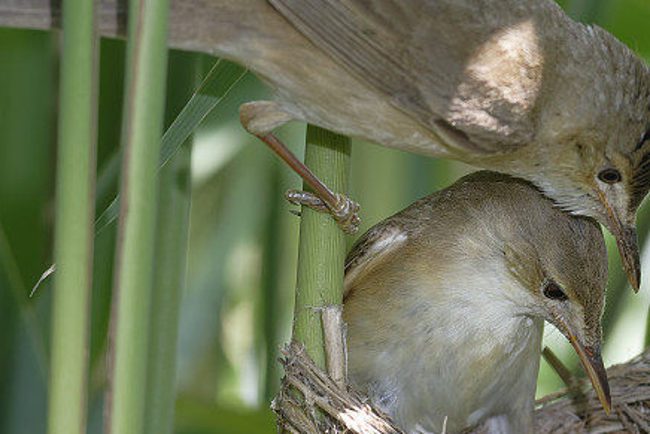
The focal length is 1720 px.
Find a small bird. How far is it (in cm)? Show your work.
Position in the image: (473, 309)
Edge pixels: (392, 416), (550, 202)
Apparent span = √((550 - 392)² + (416 - 202)²) = 266 px
Physical span ≈ 5.0 cm
Depth = focal length × physical span / apparent span = 1720 × 5.0 / 266 = 32.3 cm
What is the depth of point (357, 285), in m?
0.33
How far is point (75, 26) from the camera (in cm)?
19.2
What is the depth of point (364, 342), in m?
0.32
